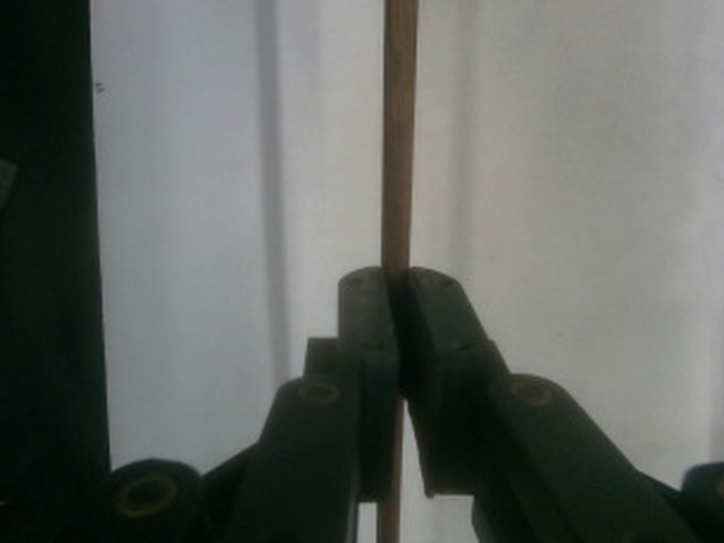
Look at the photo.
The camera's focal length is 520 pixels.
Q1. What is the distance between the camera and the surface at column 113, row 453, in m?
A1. ~0.162 metres

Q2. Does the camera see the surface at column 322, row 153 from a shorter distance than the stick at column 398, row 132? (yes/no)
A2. No

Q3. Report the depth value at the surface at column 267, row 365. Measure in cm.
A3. ~16.9 centimetres

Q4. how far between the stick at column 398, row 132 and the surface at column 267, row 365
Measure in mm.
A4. ~106 millimetres

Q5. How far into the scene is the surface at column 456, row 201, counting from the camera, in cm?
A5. ~17.6 centimetres

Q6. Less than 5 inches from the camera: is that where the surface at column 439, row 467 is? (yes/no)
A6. Yes

